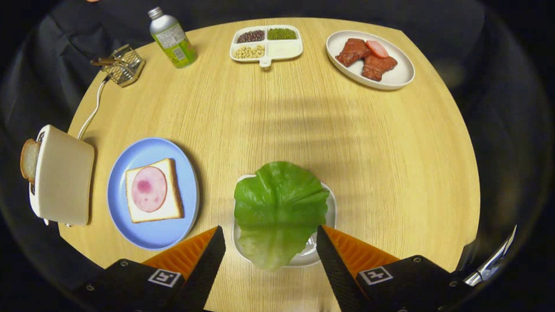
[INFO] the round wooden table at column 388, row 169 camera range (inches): 10.6
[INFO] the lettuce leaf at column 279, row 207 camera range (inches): 9.5
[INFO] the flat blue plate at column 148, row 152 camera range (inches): 11.4
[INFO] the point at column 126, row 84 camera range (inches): 14.8
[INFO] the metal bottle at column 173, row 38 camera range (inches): 10.9
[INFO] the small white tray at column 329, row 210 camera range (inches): 9.7
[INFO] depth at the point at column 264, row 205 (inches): 9.5
